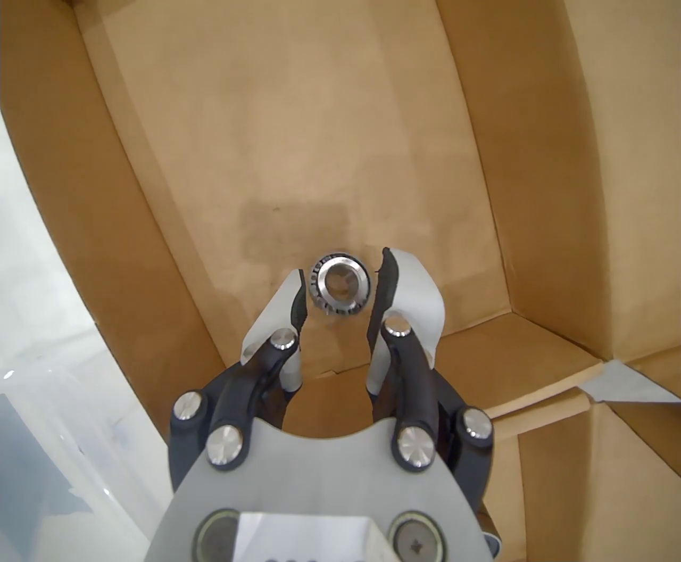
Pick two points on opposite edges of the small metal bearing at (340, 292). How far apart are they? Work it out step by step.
True span ≈ 3.7 cm
Edges: (340, 253), (340, 315)
Apparent span = 315 - 253 = 62 px
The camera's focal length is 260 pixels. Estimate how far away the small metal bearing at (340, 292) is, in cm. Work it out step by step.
Depth = focal length · true span / apparent span = 260 · 3.7 / 62 = 15.5 cm
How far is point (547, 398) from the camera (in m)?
0.109
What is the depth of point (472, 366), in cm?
13.8
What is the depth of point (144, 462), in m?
0.211
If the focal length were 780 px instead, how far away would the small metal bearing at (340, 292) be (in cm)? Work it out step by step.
Depth = focal length · true span / apparent span = 780 · 3.7 / 62 = 46.5 cm
